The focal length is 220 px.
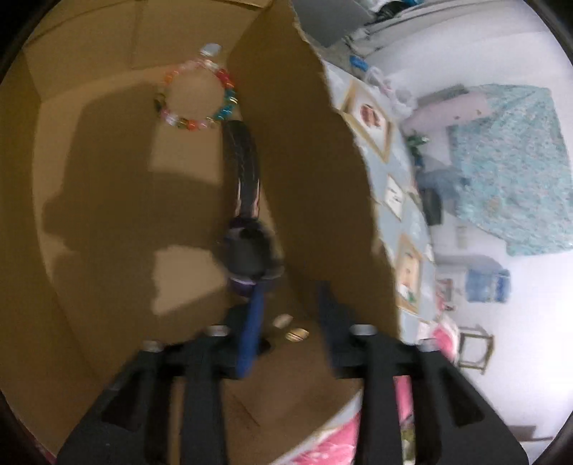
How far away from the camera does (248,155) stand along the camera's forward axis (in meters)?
0.183

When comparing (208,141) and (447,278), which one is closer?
(208,141)

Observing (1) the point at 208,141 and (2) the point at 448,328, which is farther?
(2) the point at 448,328

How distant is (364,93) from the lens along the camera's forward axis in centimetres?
32.8

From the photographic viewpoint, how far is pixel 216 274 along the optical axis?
170 mm

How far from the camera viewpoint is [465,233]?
4.390 feet

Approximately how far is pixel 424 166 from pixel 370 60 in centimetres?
96.9

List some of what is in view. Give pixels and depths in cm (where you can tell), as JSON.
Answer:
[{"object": "watch", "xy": [250, 250], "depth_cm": 17.6}, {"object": "multicoloured bead bracelet", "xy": [193, 96]}]

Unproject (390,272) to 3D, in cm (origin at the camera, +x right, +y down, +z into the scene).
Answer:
(6.7, 2.5, 13.8)

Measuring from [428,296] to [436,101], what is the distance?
1.671 m

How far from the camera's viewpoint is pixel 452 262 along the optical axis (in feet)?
4.765

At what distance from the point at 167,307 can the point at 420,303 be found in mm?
425

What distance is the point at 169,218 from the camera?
0.149 m

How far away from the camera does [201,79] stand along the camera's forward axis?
159 mm

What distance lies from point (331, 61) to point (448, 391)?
59.36 inches

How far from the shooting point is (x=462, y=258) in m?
1.376

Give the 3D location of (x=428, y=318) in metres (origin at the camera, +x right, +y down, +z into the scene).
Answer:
(0.286, 0.177, 0.378)

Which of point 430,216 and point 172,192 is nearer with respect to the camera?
point 172,192
